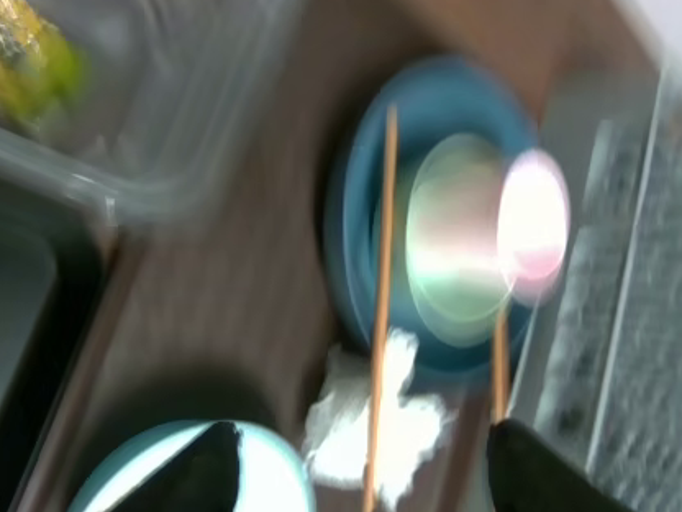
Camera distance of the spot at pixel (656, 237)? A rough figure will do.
Approximately 46 centimetres.
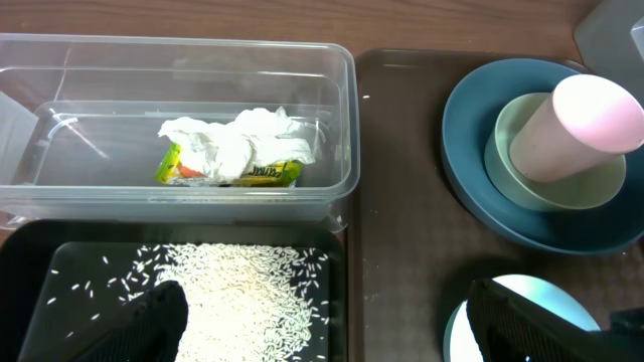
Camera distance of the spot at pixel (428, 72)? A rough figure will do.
Approximately 39 centimetres.
